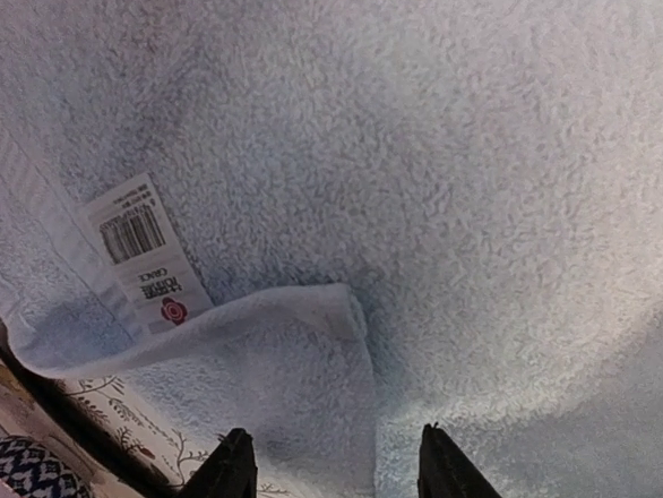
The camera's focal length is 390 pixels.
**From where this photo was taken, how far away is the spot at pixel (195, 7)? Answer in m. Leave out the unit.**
0.070

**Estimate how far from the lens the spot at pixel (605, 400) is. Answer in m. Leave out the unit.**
0.089

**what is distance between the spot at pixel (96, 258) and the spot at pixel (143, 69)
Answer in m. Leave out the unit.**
0.068

